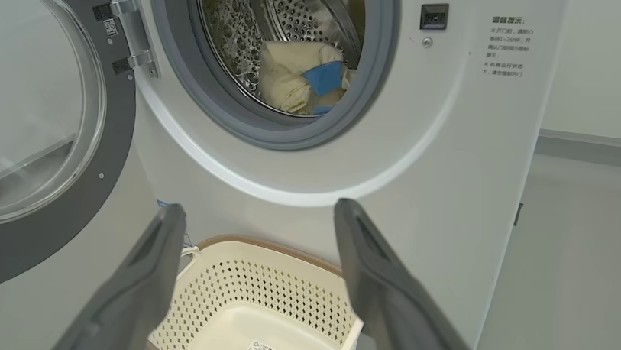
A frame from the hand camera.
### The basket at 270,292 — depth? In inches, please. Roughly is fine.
25 in

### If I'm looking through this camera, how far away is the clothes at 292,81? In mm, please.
582 mm

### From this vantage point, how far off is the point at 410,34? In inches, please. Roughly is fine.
14 in

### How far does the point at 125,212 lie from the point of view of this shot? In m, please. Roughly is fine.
0.91 m

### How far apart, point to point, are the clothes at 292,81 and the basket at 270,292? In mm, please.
345 mm

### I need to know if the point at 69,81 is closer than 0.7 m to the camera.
Yes

